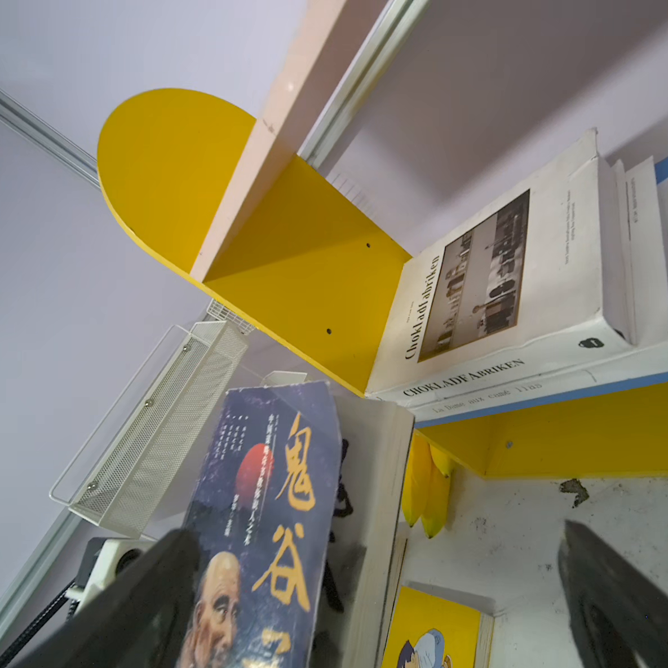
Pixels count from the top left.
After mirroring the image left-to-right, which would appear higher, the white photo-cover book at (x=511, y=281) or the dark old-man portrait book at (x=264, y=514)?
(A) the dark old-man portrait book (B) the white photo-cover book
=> B
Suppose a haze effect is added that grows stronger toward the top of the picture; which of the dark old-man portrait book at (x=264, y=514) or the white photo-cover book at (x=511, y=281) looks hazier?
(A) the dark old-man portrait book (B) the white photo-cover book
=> B
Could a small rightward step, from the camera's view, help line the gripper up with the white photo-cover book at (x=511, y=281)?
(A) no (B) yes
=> B
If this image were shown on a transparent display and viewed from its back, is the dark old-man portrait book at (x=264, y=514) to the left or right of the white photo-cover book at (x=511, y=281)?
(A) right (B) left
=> A
